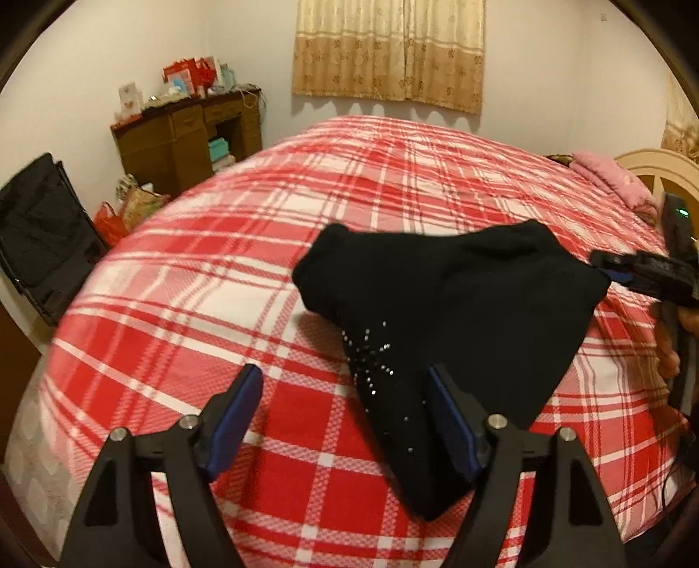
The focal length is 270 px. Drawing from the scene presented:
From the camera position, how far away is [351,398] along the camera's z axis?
0.14 metres

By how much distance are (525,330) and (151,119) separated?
71.02 inches

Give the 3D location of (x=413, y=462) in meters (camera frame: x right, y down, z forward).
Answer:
(0.032, 0.072, 0.099)

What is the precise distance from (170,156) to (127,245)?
1379 mm

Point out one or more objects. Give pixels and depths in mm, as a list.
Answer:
- red-and-white plaid bedspread (219, 306): 168 mm

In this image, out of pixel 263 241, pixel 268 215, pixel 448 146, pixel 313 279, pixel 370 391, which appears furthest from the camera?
pixel 448 146

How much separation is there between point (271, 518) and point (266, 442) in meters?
0.04

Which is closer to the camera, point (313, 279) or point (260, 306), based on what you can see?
point (313, 279)

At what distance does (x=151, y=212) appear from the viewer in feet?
3.90

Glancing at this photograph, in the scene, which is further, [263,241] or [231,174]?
[231,174]

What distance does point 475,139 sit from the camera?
932 millimetres

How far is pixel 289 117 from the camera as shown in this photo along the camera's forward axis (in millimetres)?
1915

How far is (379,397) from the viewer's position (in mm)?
113

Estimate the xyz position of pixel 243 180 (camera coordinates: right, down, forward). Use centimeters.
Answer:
(-14.3, -17.5, 35.0)

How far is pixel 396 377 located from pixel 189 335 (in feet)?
0.42

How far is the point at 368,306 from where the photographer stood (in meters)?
0.13

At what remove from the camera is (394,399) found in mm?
112

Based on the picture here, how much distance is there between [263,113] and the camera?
1905mm
